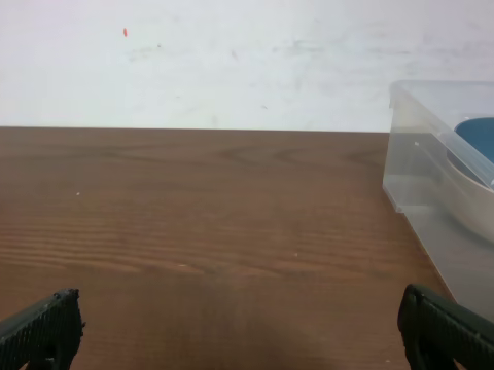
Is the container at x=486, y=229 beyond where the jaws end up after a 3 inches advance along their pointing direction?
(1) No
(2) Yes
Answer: (2) Yes
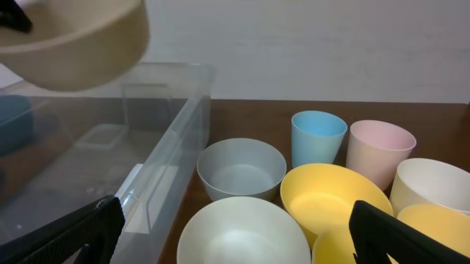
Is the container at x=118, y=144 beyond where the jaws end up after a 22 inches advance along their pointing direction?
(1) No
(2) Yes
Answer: (1) No
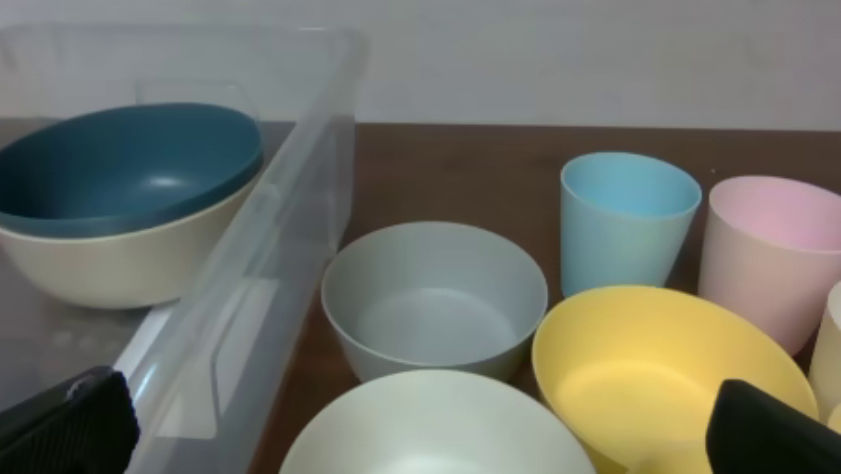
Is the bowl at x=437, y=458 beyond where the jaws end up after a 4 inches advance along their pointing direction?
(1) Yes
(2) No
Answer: (1) Yes
